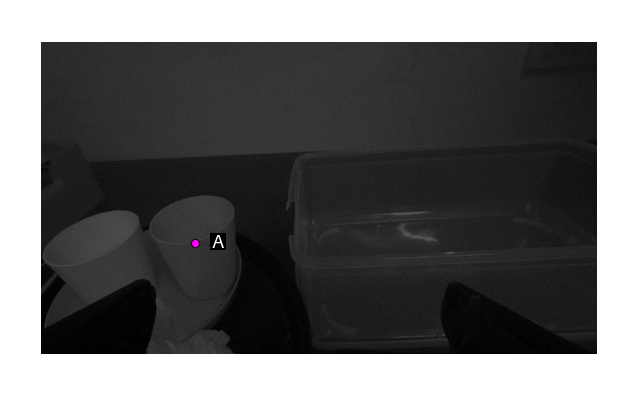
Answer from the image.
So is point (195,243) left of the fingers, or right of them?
left
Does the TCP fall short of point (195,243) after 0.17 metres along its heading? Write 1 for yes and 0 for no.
0
